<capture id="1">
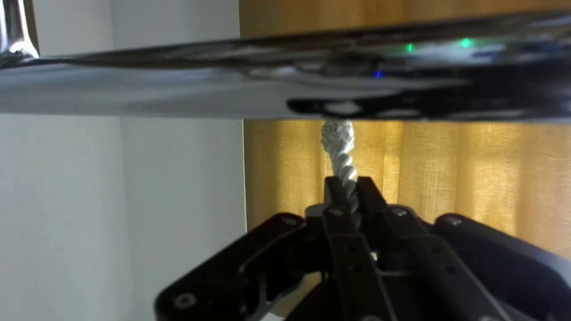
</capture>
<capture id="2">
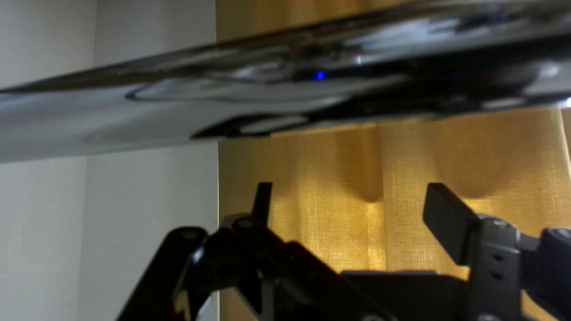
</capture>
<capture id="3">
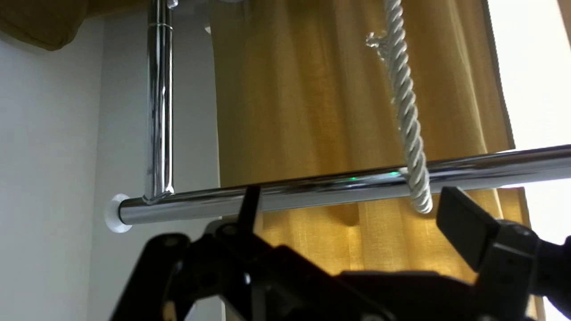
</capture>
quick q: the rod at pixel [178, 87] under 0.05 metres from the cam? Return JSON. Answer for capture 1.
{"answer": false}
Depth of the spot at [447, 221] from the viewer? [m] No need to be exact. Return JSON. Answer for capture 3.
{"answer_m": 0.15}
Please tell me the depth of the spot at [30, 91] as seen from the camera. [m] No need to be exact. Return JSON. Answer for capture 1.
{"answer_m": 0.13}
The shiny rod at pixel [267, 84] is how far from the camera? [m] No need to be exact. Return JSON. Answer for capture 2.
{"answer_m": 0.08}
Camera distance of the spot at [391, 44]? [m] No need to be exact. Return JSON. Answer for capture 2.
{"answer_m": 0.07}
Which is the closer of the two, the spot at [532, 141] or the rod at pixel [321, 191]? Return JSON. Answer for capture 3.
{"answer": "rod at pixel [321, 191]"}
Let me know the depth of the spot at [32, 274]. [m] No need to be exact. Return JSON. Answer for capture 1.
{"answer_m": 1.20}
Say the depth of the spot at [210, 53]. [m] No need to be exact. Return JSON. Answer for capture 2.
{"answer_m": 0.08}
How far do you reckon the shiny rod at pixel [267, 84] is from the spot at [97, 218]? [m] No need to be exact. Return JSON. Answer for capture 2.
{"answer_m": 1.53}
